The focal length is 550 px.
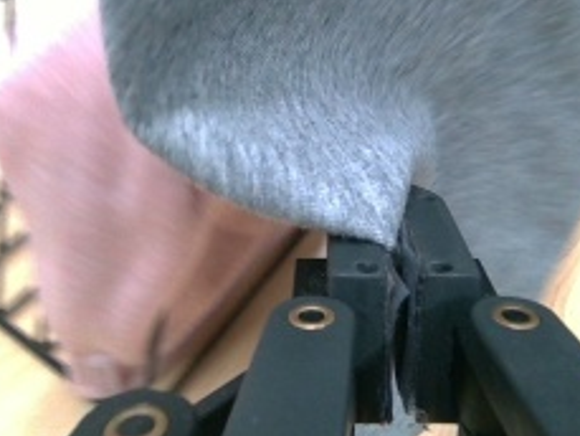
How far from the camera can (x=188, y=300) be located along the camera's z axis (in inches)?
8.94

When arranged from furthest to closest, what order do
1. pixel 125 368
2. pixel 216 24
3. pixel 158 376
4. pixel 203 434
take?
pixel 158 376, pixel 125 368, pixel 216 24, pixel 203 434

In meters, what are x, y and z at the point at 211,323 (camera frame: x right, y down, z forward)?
(-0.037, 0.050, 0.269)

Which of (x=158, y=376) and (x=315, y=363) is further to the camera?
(x=158, y=376)

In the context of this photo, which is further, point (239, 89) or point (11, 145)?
point (11, 145)

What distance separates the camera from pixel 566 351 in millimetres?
63

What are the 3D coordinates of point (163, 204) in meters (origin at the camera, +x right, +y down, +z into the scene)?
(-0.038, -0.004, 0.168)

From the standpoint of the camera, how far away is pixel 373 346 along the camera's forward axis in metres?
0.08

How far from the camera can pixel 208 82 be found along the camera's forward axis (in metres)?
0.09

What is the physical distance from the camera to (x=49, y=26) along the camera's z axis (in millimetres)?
152

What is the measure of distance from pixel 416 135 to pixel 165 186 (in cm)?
8.6

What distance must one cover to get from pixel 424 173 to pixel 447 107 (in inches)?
0.55

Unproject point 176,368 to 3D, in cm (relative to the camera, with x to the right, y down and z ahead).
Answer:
(-5.4, 7.2, 26.8)

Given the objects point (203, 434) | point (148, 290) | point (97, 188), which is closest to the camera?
point (203, 434)

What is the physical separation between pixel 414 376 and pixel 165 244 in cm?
11.5

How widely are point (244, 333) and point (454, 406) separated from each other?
0.21 meters

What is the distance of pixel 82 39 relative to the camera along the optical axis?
0.15 meters

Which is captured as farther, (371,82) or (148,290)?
(148,290)

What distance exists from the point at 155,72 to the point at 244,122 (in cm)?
1.6

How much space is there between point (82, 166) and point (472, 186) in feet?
0.36

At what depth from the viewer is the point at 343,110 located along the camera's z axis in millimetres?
94

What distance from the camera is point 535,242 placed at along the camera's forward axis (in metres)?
0.15

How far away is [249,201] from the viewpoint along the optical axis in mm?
90
